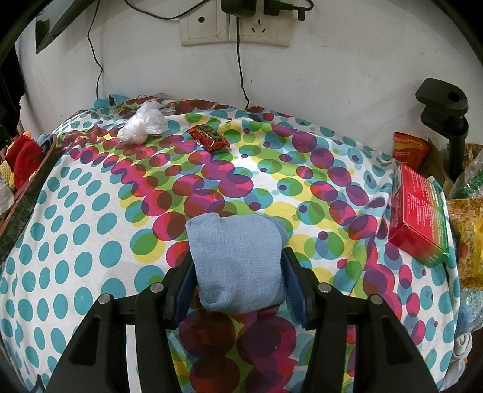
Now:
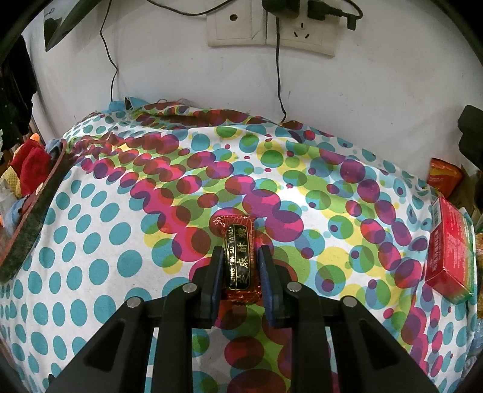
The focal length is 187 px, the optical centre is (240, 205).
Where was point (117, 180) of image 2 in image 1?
[101, 163]
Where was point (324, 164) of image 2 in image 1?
[277, 137]
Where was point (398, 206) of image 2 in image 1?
[353, 172]
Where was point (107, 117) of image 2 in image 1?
[93, 113]
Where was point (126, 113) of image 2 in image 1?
[109, 109]
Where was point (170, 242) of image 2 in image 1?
[140, 203]
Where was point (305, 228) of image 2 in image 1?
[255, 187]
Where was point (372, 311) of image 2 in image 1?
[323, 261]
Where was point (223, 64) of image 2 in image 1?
[193, 61]
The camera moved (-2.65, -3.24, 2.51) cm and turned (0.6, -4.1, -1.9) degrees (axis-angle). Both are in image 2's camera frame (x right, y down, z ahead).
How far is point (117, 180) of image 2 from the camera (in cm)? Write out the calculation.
Same point in image 1: (101, 163)
Lens distortion: too large to triangulate
Estimated depth ≈ 18.6 cm
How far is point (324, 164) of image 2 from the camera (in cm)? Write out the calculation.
Same point in image 1: (277, 137)
Lens distortion: too large to triangulate
Estimated depth ≈ 17.4 cm
